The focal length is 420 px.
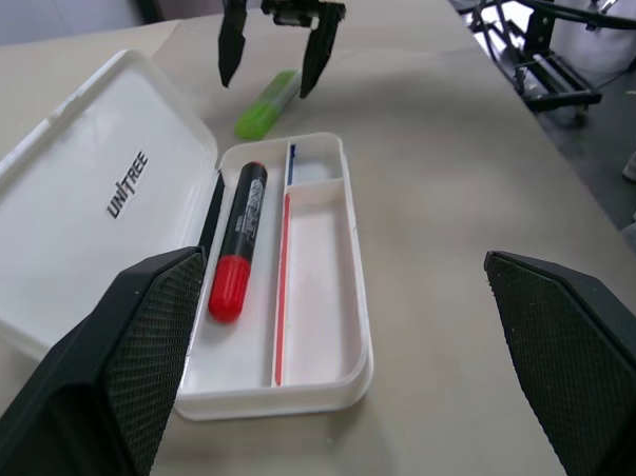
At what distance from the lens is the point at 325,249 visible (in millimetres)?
213

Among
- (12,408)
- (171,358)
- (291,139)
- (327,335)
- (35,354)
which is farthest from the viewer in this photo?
(291,139)

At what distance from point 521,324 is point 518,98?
25.6 cm

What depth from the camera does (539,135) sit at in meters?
0.255

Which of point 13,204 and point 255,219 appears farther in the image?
point 255,219

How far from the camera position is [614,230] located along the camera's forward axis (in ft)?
0.645

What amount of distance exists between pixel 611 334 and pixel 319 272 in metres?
0.146

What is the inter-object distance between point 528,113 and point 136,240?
0.254 m

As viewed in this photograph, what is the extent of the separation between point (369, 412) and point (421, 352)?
0.031 m

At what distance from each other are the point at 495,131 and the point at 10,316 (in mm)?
268

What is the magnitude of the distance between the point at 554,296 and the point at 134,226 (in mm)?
157

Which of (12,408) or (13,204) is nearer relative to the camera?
(12,408)

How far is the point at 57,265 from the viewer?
0.137 m

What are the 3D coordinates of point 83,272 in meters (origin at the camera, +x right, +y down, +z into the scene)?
(-0.083, 0.012, 0.145)

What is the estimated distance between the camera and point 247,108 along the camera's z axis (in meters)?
0.323

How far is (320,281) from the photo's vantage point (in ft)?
0.643

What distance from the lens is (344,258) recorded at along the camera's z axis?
0.667ft

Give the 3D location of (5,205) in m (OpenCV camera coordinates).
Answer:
(-0.100, -0.010, 0.131)

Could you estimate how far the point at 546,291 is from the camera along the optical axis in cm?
7.6

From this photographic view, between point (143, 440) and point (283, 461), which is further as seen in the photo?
point (283, 461)

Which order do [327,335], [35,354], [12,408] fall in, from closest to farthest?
[12,408] → [35,354] → [327,335]

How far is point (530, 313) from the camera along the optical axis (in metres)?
0.082

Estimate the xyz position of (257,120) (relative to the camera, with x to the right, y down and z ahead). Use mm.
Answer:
(-45, -87, 308)
